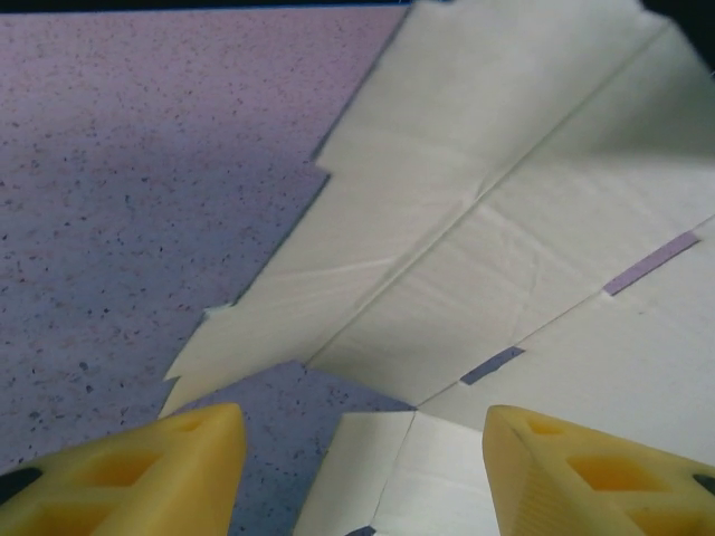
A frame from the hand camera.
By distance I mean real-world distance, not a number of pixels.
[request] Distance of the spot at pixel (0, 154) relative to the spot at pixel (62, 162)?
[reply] 0.030 m
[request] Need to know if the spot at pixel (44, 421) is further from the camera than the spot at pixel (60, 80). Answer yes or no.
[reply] no
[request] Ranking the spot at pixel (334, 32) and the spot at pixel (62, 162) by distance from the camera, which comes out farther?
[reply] the spot at pixel (334, 32)
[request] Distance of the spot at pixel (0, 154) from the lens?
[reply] 0.248 m
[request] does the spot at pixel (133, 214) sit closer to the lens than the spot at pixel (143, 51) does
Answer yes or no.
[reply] yes
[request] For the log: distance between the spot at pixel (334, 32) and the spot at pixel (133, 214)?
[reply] 0.286 m
